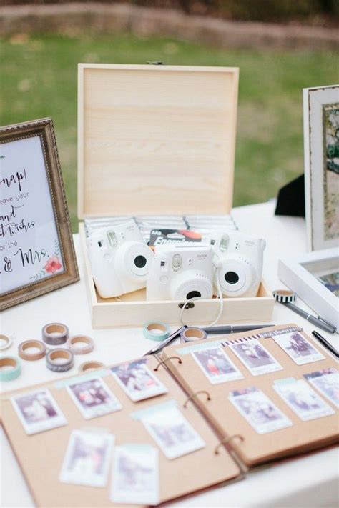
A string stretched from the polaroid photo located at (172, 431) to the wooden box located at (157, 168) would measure 0.66 m.
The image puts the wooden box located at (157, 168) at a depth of 1.79 m.
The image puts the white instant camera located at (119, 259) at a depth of 1.51 m.
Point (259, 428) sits 1.27 m from the camera.
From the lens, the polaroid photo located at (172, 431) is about 1.26 m away.
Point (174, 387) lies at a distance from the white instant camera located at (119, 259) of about 0.26 m.
